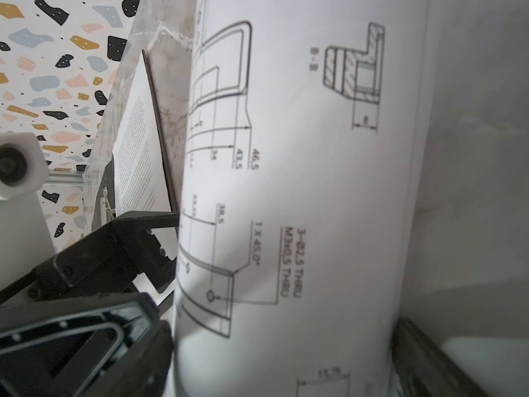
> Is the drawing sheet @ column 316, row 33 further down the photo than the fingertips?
Nope
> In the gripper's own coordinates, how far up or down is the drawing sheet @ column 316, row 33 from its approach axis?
Up: 0.090 m
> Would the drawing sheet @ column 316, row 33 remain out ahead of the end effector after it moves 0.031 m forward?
Nope
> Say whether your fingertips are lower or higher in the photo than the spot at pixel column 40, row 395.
Higher
